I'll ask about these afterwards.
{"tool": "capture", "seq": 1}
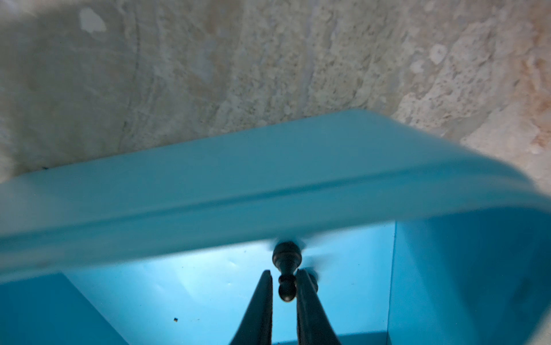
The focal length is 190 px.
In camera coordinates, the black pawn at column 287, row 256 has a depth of 97 mm.
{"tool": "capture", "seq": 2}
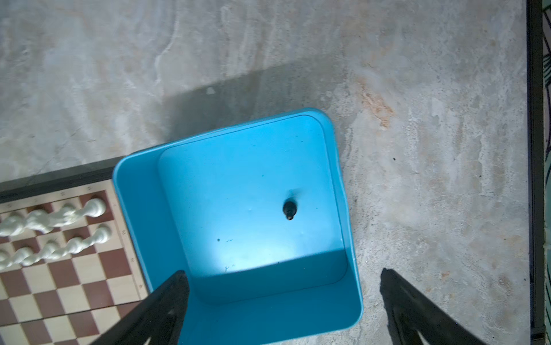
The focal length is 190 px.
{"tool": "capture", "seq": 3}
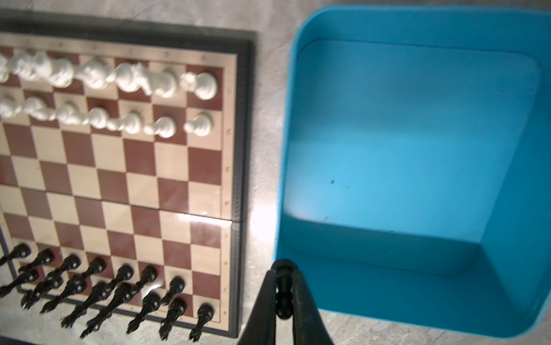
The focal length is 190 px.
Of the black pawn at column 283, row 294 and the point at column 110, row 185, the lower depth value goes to the black pawn at column 283, row 294.
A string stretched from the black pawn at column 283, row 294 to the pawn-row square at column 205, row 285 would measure 160 mm.
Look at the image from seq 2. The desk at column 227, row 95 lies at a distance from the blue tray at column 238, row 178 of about 83 mm.
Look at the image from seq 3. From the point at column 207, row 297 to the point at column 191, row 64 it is 219 mm.
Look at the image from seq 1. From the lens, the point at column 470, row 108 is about 79 mm away.
